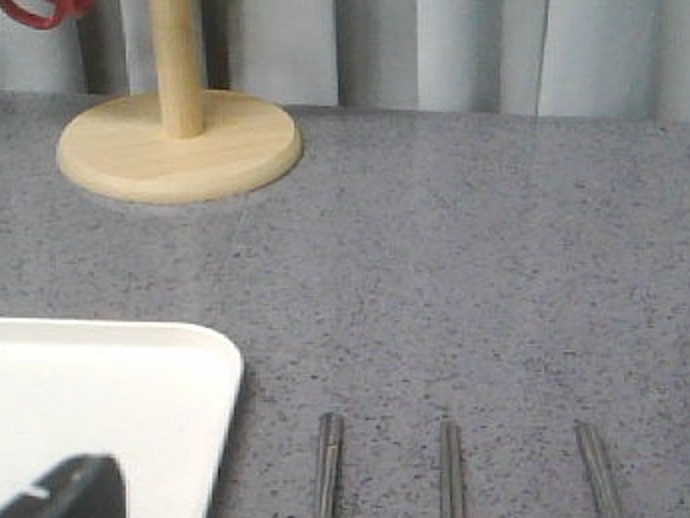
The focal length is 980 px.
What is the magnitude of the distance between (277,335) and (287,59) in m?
0.28

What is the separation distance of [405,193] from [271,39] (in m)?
0.17

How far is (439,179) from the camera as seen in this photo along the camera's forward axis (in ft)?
1.98

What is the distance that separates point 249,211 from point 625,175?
9.34 inches

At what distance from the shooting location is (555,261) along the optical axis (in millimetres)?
523

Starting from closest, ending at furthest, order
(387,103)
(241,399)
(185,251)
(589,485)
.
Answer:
(589,485) → (241,399) → (185,251) → (387,103)

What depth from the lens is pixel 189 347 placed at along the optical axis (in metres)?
0.45

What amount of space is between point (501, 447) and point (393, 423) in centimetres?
4.6

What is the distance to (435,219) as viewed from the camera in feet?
1.85

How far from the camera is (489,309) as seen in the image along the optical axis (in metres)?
0.48

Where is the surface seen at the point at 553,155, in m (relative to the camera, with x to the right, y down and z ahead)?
(0.136, -0.068, 0.636)

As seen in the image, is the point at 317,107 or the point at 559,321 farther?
the point at 317,107

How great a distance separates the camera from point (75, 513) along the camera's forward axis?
10.2 centimetres

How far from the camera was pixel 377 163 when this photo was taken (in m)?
0.62

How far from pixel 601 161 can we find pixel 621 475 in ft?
0.95

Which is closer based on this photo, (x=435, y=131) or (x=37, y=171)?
(x=37, y=171)

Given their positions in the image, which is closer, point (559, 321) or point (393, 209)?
point (559, 321)

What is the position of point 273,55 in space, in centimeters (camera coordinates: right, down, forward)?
(-4.9, -14.1, 68.6)

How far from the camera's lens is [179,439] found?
0.40 metres

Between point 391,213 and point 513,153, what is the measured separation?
0.12m

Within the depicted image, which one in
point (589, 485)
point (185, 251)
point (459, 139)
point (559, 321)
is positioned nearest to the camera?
point (589, 485)

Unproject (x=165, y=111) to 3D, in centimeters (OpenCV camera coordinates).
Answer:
(-11.1, -9.2, 62.3)

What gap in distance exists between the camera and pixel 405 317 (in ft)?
1.57
